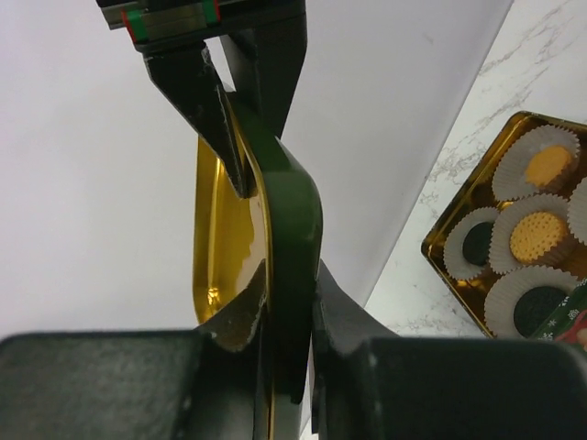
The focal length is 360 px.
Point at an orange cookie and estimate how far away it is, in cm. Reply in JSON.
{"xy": [541, 231], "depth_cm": 30.5}
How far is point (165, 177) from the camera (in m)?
0.496
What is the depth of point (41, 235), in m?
0.476
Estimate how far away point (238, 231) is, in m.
0.226
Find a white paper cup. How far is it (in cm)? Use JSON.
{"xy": [510, 185], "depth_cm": 34.9}
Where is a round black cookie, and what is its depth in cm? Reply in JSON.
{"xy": [538, 302], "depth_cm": 28.3}
